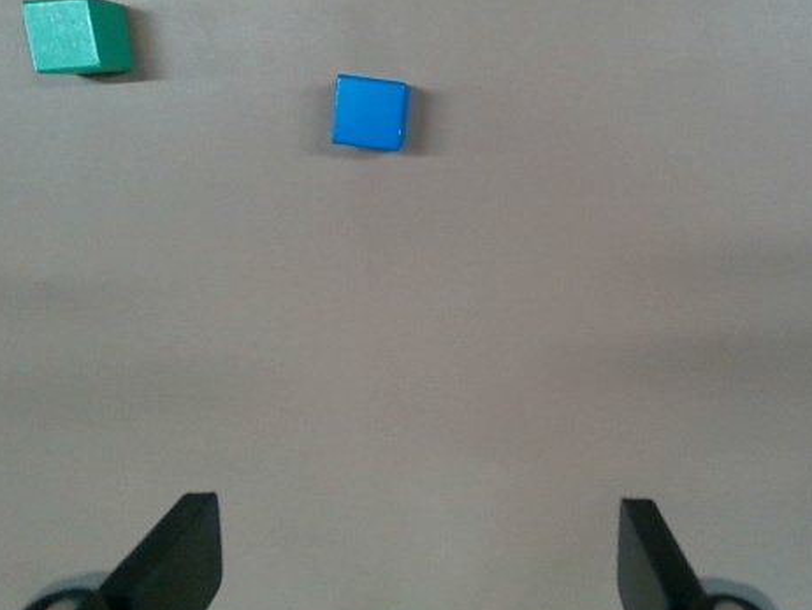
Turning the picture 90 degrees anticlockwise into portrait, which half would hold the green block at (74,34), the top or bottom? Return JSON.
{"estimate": "bottom"}
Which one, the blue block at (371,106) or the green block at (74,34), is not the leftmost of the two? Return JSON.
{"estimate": "the blue block"}
